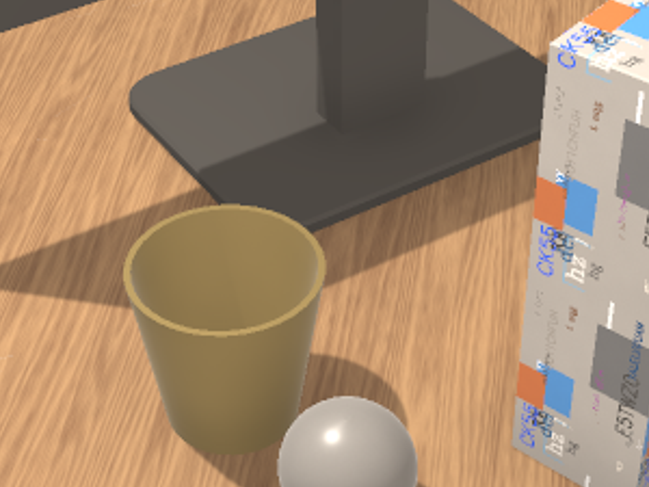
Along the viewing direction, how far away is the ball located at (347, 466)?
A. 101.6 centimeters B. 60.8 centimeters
B.
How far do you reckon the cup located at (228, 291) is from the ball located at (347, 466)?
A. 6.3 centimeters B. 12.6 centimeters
B.
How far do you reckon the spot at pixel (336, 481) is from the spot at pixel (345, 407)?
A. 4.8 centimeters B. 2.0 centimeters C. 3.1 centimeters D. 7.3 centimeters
C.
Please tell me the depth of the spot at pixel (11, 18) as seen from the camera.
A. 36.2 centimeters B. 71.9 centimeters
B.
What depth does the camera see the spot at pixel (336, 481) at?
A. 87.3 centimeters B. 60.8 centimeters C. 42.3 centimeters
B.
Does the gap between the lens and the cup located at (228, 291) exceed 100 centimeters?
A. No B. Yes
A.
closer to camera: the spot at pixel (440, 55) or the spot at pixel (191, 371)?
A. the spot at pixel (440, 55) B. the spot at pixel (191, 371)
B.
